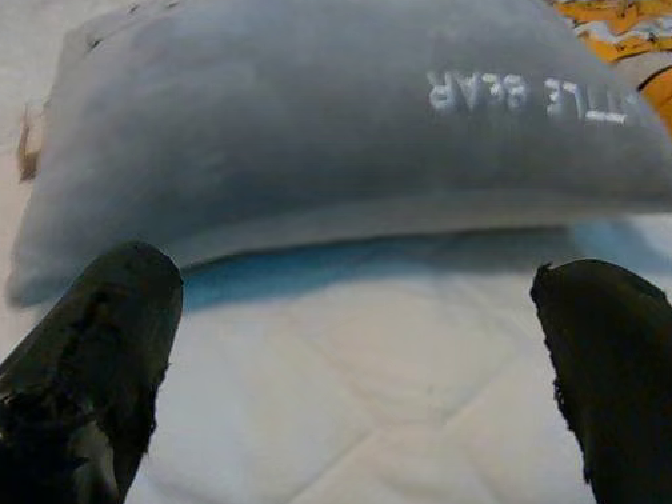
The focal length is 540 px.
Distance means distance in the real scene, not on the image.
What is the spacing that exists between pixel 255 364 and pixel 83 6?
0.774m

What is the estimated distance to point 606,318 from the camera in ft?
0.271

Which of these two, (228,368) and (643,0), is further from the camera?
(643,0)

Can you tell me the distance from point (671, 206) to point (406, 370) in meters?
0.195

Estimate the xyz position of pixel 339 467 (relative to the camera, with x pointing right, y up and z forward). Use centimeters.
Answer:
(0.1, -10.6, 27.1)

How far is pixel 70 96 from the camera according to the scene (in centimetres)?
29.5

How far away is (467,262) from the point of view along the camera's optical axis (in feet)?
1.232

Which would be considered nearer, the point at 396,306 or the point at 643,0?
the point at 396,306

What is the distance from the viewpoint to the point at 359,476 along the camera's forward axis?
10.61 inches

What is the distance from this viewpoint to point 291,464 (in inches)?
10.62

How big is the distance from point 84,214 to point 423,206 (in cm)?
17.4

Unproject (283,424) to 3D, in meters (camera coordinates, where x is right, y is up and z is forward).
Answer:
(-0.027, -0.088, 0.280)

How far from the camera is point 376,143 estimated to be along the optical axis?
27.3cm

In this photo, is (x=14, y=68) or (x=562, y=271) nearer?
(x=562, y=271)

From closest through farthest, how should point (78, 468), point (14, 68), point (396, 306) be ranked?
1. point (78, 468)
2. point (396, 306)
3. point (14, 68)

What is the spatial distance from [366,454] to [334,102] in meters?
0.177

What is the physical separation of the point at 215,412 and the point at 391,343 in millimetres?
106

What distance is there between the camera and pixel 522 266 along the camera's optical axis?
378 mm

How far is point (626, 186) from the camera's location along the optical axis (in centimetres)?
32.4

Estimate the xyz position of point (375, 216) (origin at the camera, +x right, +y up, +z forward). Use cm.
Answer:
(2.1, 1.9, 29.5)

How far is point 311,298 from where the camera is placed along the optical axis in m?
0.338

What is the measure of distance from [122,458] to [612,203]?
328mm

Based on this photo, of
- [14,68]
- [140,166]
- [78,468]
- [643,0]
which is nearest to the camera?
[78,468]
